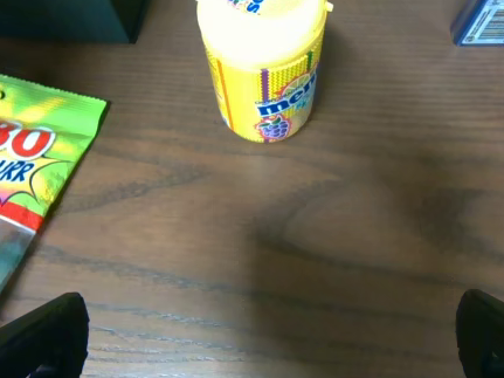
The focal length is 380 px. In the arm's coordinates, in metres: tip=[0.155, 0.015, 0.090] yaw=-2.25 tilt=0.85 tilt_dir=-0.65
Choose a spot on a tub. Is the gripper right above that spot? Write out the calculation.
Tub: pixel (260, 54)
Spot straight below the gripper: (272, 336)
Offset right in the picture ≈ -0.004 m
Offset up in the picture ≈ 0.105 m
Picture right, in the arm's axes = (cos(yaw), sin(yaw)) = (cos(-2.25), sin(-2.25)) = (-0.628, -0.778)
Picture up, in the arm's axes = (-sin(yaw), cos(yaw)) = (0.778, -0.628)
Move = offset right × picture right + offset up × picture up = -0.004 × (-0.628, -0.778) + 0.105 × (0.778, -0.628) = (0.084, -0.063) m
Target = tip + move = (0.155, 0.015) + (0.084, -0.063) = (0.239, -0.048) m
Distance to move = √(0.084² + (-0.063)²) = 0.105 m
Lined up (within 0.02 m)? 0.105 ≥ 0.02, so no
